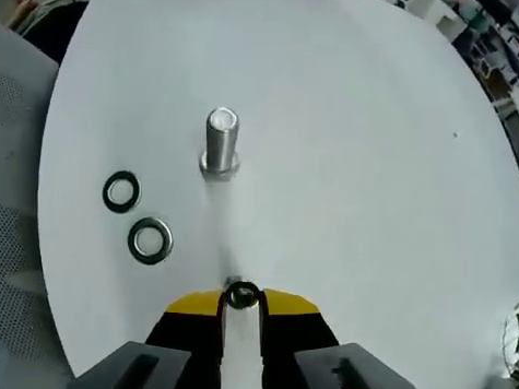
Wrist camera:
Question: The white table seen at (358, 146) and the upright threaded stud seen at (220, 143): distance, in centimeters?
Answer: 16.0

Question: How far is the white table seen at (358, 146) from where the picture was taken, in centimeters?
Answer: 21.7

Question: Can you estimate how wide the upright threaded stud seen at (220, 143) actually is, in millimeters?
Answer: 21

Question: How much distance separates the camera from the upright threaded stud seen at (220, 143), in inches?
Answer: 5.6

